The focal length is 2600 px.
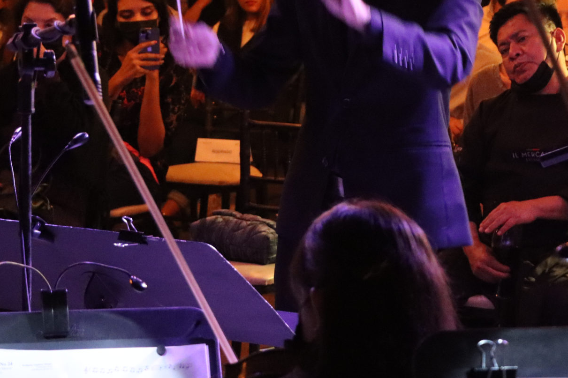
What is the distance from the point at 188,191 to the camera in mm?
9365

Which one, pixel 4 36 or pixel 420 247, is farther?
pixel 4 36

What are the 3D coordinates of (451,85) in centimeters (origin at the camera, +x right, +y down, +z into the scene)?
(24, -15, 374)

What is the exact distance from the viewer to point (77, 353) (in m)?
3.77

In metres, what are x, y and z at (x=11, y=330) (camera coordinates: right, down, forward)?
(-0.40, 0.21, 3.78)

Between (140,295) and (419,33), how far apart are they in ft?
4.96

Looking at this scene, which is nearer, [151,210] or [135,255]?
[151,210]

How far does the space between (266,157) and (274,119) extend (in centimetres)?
26

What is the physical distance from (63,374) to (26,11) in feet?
14.1

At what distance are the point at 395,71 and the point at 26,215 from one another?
3.86 ft

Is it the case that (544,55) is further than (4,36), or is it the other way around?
(4,36)

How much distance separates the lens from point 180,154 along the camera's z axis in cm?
943

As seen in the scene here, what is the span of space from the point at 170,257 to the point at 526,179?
2226 mm

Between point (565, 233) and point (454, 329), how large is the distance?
3709 millimetres

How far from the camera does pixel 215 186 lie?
363 inches

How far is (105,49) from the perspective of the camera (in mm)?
9559

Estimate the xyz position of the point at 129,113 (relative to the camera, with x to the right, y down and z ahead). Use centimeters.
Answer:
(-52, -26, 878)

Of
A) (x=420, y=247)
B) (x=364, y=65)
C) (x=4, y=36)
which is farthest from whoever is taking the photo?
(x=4, y=36)

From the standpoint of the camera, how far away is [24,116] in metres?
4.57

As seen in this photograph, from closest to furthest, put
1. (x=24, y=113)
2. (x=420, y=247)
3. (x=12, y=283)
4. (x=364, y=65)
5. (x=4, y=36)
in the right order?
1. (x=420, y=247)
2. (x=364, y=65)
3. (x=24, y=113)
4. (x=12, y=283)
5. (x=4, y=36)

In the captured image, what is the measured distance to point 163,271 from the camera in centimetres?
483

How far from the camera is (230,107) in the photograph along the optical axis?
1055 centimetres

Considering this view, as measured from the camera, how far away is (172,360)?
12.4ft
